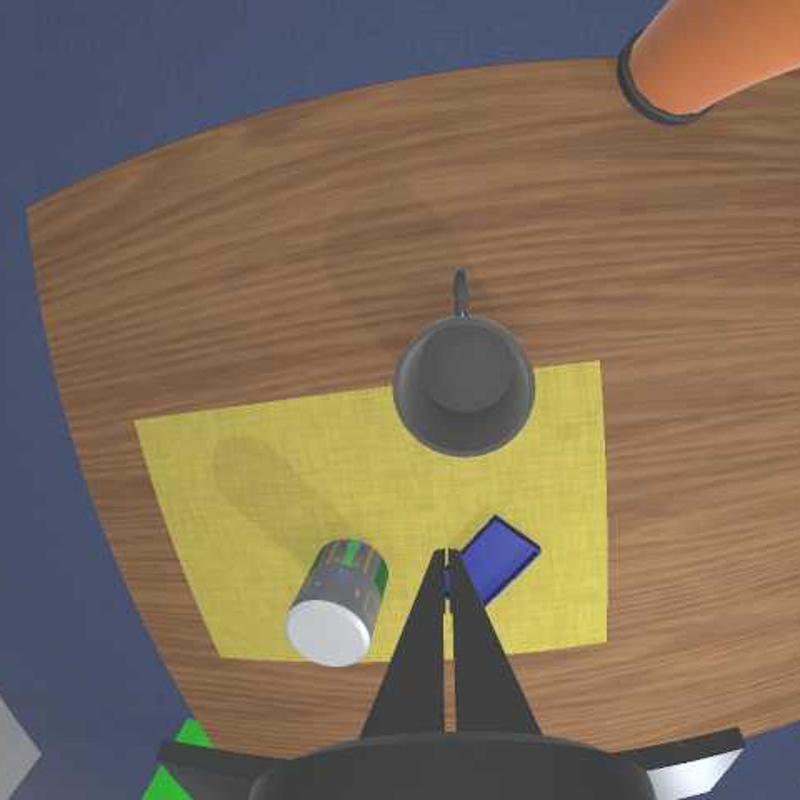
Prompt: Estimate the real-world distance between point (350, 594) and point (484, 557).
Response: 13.9 cm

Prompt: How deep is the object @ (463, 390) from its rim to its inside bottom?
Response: 7.7 cm

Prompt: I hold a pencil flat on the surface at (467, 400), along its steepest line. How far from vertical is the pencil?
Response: 90 degrees

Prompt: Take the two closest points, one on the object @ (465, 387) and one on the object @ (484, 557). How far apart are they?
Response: 9.7 cm

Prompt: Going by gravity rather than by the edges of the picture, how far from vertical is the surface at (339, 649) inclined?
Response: 90 degrees

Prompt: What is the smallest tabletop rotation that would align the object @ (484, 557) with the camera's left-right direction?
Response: 54 degrees

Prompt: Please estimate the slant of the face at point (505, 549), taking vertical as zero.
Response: 90 degrees

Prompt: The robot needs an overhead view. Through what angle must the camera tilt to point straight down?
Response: 17 degrees

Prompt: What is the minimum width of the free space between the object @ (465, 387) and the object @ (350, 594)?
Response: 14.8 cm

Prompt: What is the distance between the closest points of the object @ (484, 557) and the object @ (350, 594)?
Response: 4.2 cm

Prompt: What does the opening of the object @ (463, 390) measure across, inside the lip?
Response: 8.9 cm

